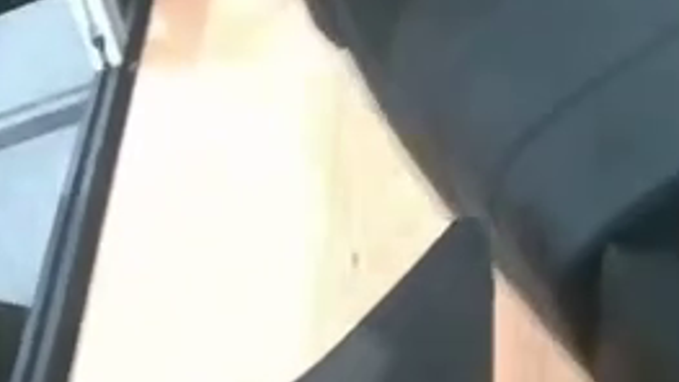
Estimate depth: the spot at <233, 280>. Give it in cm.
Answer: 39.9 centimeters
What is the direct line distance between the spot at <615, 6> and the spot at <447, 372> in cm?
Answer: 7.4 centimeters
ok so the spot at <447, 372> and the spot at <318, 194>, which one is further away from the camera in this shot
Answer: The spot at <318, 194>
From the camera, how far is the spot at <256, 112> in cm?
Answer: 46.1 centimeters
Check: the spot at <667, 339> nearer than 10 centimeters to camera?
Answer: Yes
Estimate the camera's range to the spot at <615, 6>. Give it in cm.
Answer: 11.9 centimeters
